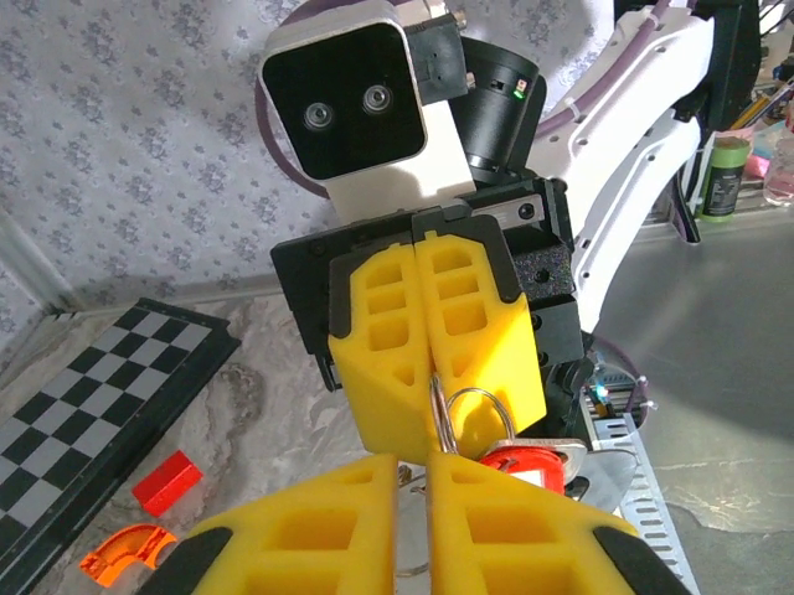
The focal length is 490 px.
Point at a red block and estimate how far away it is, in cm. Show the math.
Location: (168, 481)
Opposite edges: (154, 470), (179, 498)
Size in the image = √((179 − 154)² + (498 − 470)²) = 38 px
Actual size ≈ 3.9 cm
Depth = focal length × actual size / size in the image = 490 × 3.9 / 38 = 50.3 cm
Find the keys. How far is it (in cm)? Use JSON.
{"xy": [520, 461], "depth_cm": 10.7}
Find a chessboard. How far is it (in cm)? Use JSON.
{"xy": [87, 409], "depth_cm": 57.8}
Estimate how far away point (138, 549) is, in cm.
47.4
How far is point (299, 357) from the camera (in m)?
0.640
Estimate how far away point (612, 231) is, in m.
0.403
